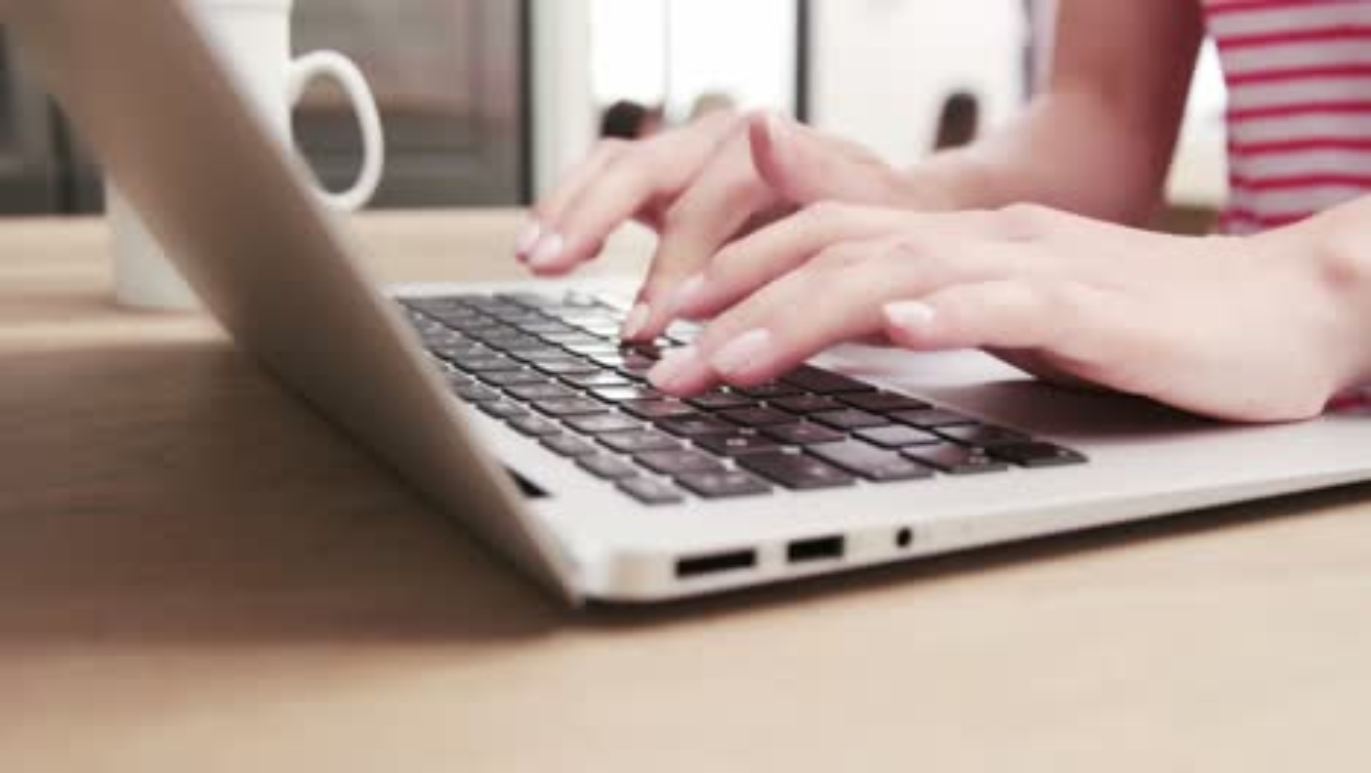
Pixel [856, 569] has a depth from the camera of 575 millimeters.
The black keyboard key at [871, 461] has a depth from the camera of 605 millimeters.
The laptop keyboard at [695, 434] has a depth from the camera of 627 millimeters.
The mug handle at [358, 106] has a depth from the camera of 1035 millimeters.
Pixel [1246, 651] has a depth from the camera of 540 millimeters.
